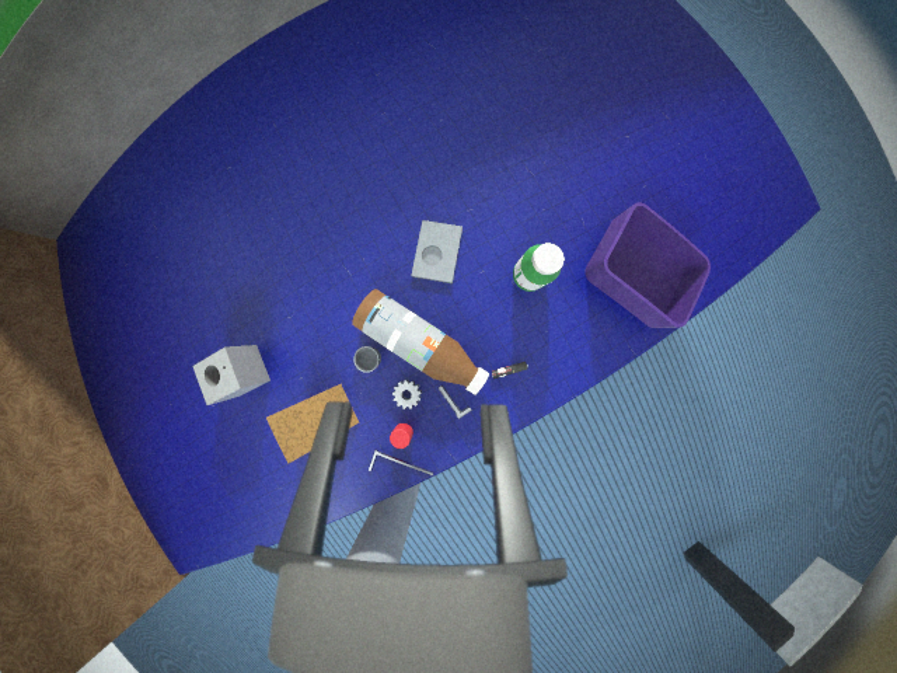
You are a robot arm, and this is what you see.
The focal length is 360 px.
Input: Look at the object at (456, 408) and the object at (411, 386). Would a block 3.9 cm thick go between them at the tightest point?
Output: No
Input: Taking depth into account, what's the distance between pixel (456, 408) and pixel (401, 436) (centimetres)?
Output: 7.6 cm
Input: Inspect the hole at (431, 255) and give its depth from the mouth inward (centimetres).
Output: 0.6 cm
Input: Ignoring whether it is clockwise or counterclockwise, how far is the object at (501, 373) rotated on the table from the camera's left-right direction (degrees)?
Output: 16°
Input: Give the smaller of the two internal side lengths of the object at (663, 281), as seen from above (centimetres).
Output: 9.9 cm
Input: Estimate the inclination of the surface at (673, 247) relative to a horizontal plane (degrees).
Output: 90°
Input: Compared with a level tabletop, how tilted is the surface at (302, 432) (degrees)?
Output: 60°
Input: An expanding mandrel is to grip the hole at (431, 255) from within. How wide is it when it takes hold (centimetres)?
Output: 2.6 cm
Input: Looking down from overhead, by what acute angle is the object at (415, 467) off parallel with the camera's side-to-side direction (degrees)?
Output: 20°
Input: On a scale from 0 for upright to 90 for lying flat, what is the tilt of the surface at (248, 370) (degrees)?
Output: 0°
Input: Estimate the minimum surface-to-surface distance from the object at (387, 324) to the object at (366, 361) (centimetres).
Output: 1.1 cm
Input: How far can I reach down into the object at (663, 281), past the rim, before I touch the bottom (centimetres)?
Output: 6.1 cm
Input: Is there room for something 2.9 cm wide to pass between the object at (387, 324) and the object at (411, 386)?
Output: No
